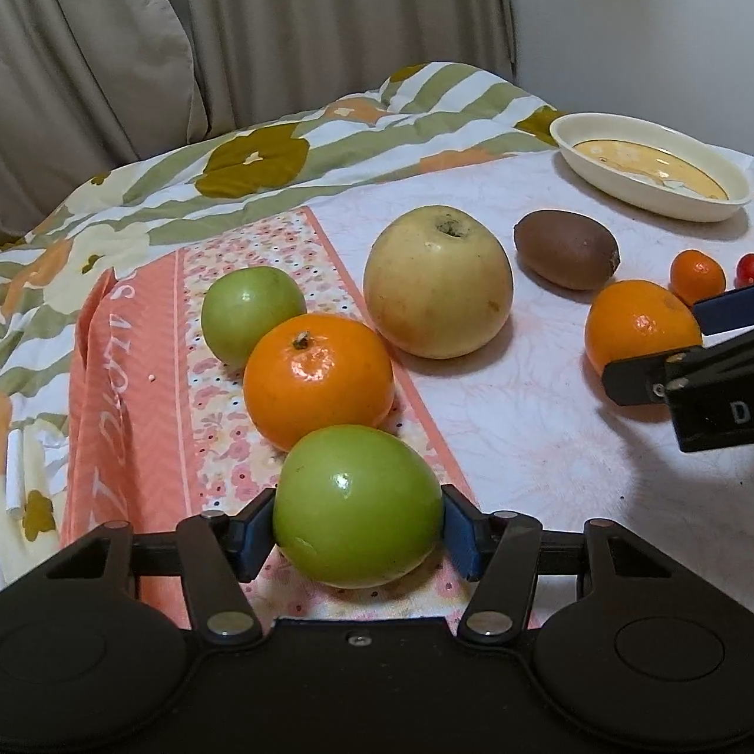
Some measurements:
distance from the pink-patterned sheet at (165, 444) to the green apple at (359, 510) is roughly 128 mm
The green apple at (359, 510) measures 51 mm across.
